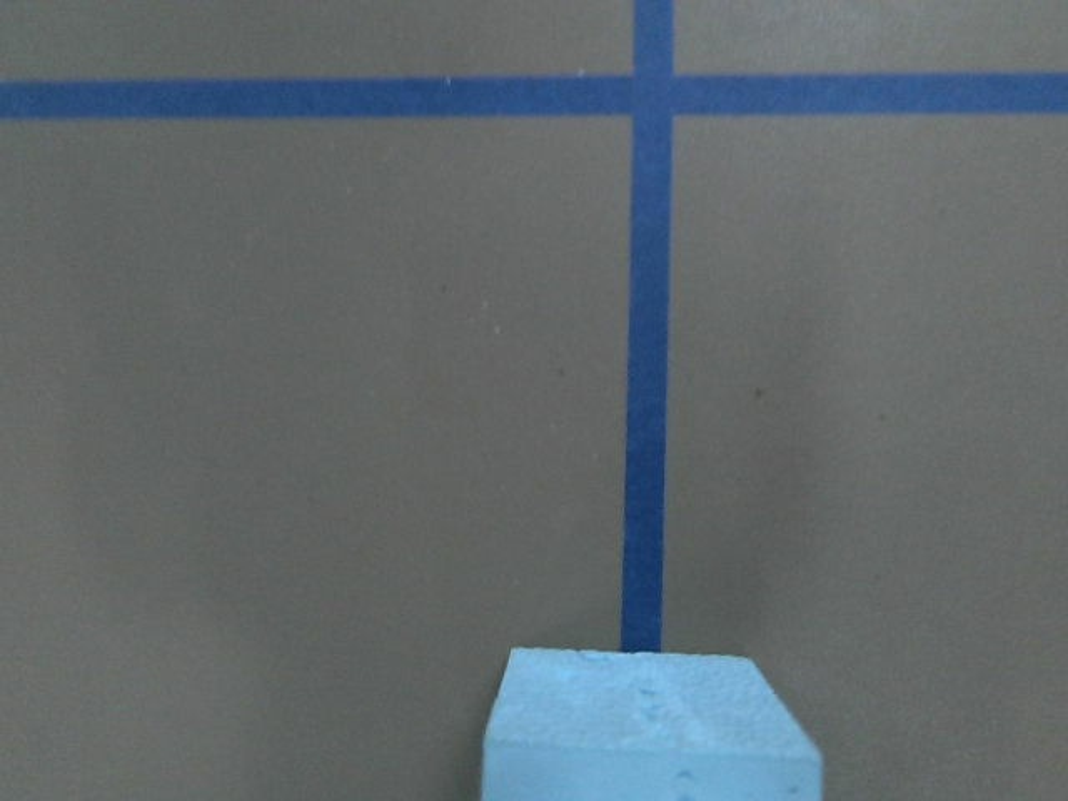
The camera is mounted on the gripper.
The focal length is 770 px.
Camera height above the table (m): 0.223
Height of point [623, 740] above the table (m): 0.062
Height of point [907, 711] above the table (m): 0.000
